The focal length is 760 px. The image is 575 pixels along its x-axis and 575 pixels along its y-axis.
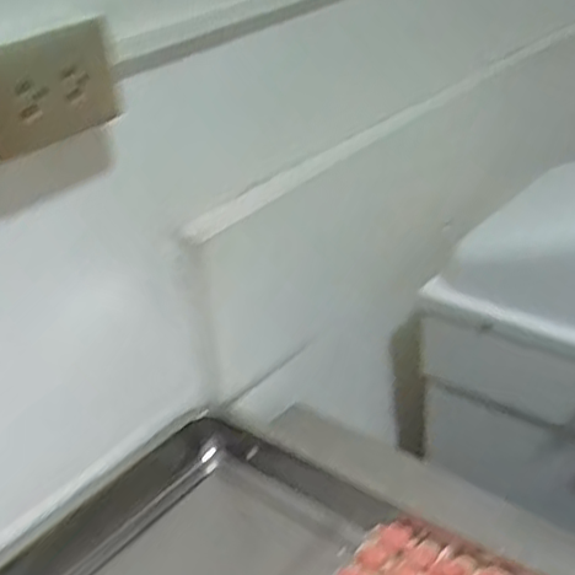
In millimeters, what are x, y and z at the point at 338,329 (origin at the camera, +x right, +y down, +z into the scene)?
(67, 56, 994)

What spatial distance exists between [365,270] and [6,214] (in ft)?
1.586

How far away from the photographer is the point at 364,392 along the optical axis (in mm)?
1021

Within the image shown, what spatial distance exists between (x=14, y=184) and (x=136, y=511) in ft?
1.286

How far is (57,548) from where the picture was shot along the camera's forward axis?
30.27 inches

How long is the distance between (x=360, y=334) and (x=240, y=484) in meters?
0.296

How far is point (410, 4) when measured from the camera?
1158mm

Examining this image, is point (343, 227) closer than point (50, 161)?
No

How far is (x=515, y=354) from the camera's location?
2.862 ft

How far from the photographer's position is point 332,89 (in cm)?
119.1

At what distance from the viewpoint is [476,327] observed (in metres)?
0.892

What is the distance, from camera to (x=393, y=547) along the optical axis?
66.3 centimetres

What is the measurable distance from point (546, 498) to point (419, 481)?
0.934 ft

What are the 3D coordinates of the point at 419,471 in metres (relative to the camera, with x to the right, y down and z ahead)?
(0.131, 0.182, 0.743)

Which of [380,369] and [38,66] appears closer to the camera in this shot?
[38,66]

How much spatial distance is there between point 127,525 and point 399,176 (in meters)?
0.582

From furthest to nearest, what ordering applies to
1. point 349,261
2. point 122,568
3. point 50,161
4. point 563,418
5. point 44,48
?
point 349,261
point 563,418
point 122,568
point 50,161
point 44,48

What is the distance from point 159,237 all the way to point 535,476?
0.542m

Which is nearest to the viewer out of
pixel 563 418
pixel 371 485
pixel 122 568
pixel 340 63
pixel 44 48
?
pixel 44 48

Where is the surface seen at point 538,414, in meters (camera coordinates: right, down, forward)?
(0.295, 0.150, 0.889)

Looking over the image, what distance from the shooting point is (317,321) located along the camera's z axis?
1000mm

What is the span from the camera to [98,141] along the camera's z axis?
63.2 cm
